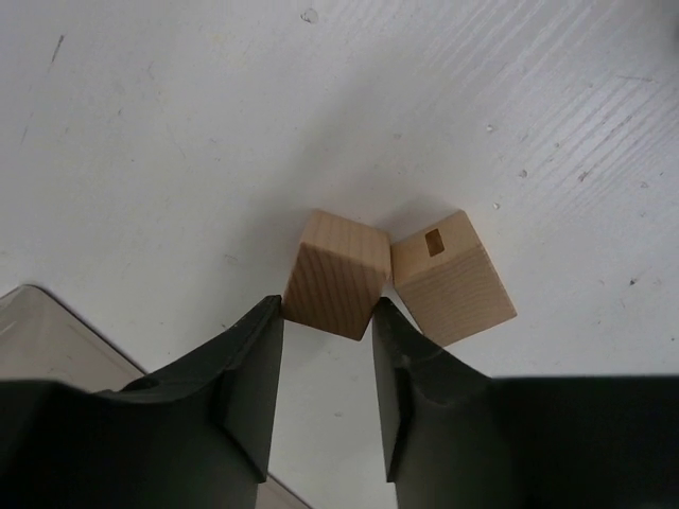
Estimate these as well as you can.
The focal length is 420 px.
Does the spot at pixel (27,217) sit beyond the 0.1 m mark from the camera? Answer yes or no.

Yes

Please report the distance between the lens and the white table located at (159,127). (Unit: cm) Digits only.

14.1

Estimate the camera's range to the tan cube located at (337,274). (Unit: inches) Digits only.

5.0

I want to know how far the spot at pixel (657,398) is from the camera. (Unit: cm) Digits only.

3.2

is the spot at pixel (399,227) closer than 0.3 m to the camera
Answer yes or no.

Yes

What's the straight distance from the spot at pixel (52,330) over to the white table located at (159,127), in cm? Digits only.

11.1

